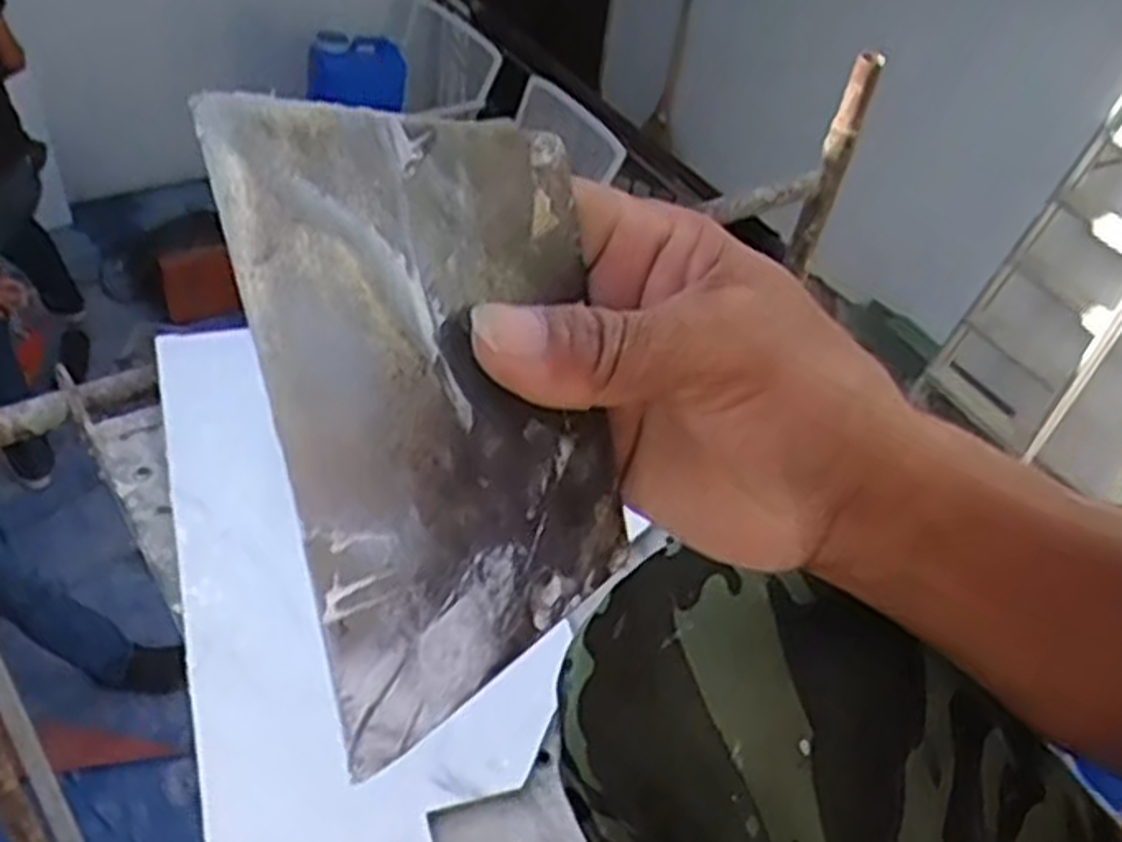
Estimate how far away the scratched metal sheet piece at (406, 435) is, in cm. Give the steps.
Edge pixels: (213, 91), (376, 774)
True size ≈ 16.3 cm
Size in the image = √((376 − 213)² + (774 − 91)²) = 702 px
Focal length ≈ 1020 px
Distance = focal length × true size / size in the image = 1020 × 16.3 / 702 = 23.7 cm
